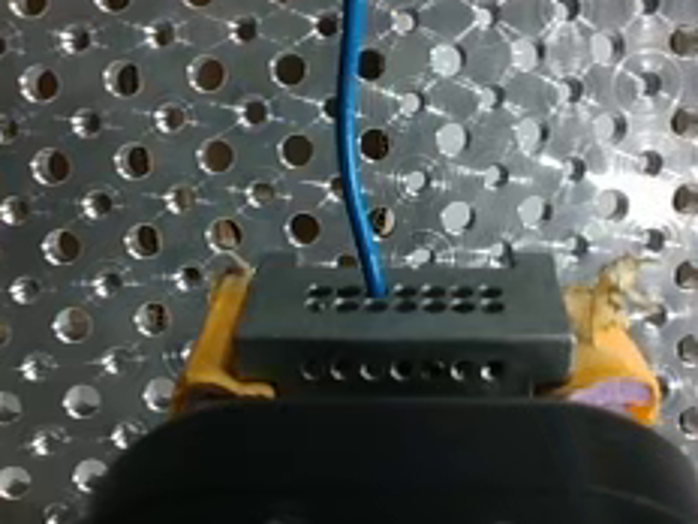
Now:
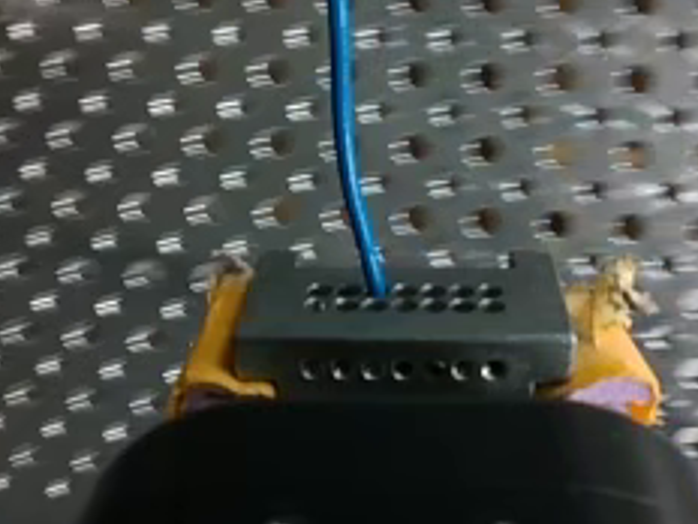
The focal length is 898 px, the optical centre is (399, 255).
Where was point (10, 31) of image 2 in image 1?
out of view
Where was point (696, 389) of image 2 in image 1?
hidden
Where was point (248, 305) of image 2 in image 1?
on the gripper
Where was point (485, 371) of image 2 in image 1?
moved
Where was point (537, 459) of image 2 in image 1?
on the gripper
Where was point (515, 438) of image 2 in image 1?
on the gripper
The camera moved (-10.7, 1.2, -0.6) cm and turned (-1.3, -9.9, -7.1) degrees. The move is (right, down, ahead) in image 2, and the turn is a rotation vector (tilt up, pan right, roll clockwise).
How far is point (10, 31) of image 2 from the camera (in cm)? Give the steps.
In image 1: out of view, so can't triangulate
Depth ≈ 25.8 cm
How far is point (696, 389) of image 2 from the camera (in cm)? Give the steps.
In image 1: hidden, so can't triangulate
Depth ≈ 25.2 cm
